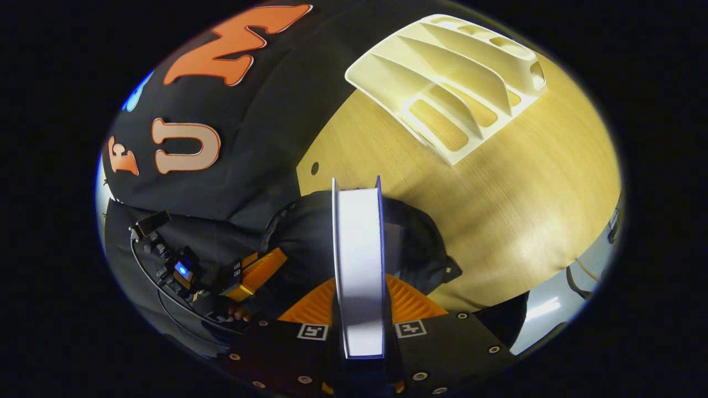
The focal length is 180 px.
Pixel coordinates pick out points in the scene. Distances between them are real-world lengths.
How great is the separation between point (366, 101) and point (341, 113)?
133 millimetres

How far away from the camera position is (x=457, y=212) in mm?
285

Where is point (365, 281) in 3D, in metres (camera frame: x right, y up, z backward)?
(0.008, -0.065, -0.120)

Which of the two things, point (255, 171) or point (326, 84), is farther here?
point (255, 171)

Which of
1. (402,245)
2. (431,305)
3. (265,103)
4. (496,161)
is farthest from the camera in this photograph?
(265,103)

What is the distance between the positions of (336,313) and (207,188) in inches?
35.03

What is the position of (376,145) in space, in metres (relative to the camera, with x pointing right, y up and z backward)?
(0.058, 0.176, -0.450)

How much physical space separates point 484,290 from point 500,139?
304 millimetres

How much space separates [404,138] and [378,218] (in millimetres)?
330

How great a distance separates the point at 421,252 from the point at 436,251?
1.09 inches

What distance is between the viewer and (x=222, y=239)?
0.719m

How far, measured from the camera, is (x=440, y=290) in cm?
28.5

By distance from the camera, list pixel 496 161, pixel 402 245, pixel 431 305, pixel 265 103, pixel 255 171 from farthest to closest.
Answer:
pixel 255 171 → pixel 265 103 → pixel 402 245 → pixel 496 161 → pixel 431 305

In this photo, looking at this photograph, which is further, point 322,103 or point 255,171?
point 255,171

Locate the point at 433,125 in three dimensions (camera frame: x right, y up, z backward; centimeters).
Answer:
(16.5, 18.8, -31.7)

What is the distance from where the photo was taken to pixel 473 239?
0.255 m

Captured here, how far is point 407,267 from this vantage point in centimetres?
32.1

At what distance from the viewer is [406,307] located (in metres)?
0.089

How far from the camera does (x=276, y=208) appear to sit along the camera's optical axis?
3.136 ft

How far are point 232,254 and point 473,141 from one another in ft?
3.376

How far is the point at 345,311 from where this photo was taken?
11.4cm

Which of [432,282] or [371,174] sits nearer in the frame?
[432,282]

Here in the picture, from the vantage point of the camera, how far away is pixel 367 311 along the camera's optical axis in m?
0.114
